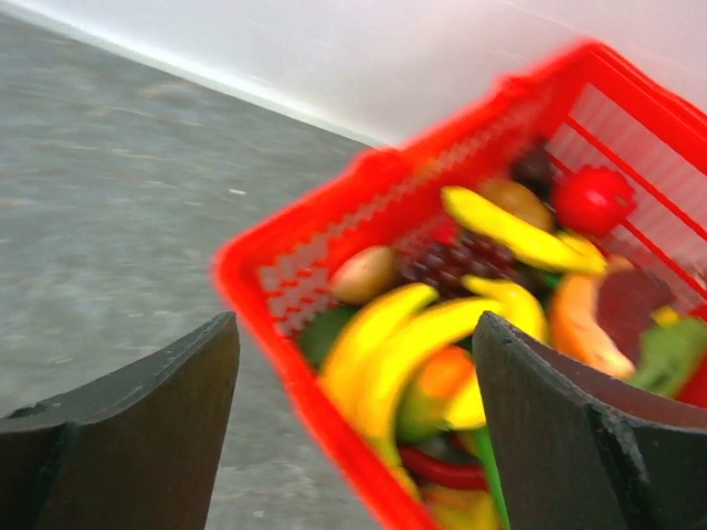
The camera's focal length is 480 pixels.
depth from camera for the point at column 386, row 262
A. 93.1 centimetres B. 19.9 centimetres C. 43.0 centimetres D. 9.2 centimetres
C. 43.0 centimetres
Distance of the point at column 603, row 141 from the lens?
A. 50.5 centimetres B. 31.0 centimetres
A. 50.5 centimetres
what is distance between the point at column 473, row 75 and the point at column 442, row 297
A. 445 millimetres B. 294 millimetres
B. 294 millimetres
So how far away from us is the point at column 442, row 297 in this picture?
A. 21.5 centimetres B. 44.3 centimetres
B. 44.3 centimetres
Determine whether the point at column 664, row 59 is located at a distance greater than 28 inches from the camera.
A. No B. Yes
A. No
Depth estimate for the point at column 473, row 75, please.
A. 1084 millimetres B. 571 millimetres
B. 571 millimetres
